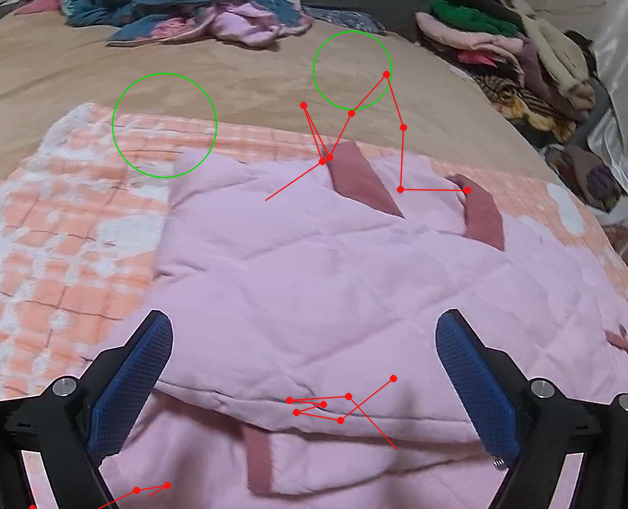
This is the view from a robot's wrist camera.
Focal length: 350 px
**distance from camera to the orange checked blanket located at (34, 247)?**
The camera's distance to the orange checked blanket located at (34, 247) comes out to 234 mm.

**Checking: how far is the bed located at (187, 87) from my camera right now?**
Along the camera's viewing axis, the bed located at (187, 87) is 519 mm out.

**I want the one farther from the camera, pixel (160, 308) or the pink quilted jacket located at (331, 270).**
Ranking pixel (160, 308) and the pink quilted jacket located at (331, 270) by depth, the farther comes out as the pink quilted jacket located at (331, 270).

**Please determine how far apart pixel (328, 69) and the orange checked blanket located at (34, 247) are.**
The distance of pixel (328, 69) from the orange checked blanket located at (34, 247) is about 736 mm.

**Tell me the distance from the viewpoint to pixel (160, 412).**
The z-distance from the camera to pixel (160, 412) is 162 mm.

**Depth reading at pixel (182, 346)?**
Looking through the camera, pixel (182, 346) is about 166 mm away.

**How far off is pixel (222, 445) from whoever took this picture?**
The distance from the camera to pixel (222, 445) is 162 mm.

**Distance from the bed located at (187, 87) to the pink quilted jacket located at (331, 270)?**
The vector from the pink quilted jacket located at (331, 270) to the bed located at (187, 87) has a length of 479 mm.

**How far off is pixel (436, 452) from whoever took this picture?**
The range from the camera to pixel (436, 452) is 173 mm.

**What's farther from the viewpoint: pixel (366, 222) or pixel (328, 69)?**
Out of pixel (366, 222) and pixel (328, 69), the one further from the camera is pixel (328, 69).

